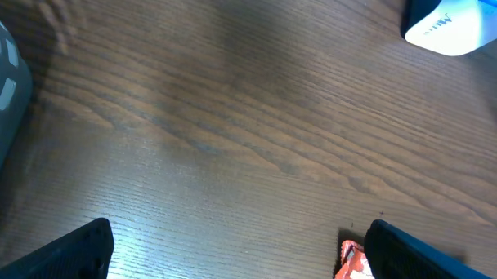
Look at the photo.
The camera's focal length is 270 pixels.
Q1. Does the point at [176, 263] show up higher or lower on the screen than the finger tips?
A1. lower

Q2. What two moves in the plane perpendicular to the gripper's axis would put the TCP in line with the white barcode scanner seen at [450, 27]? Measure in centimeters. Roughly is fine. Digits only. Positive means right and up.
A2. 23, 6

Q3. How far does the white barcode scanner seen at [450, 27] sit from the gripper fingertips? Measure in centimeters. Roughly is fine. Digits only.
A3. 33

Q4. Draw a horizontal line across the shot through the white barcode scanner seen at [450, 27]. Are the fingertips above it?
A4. no

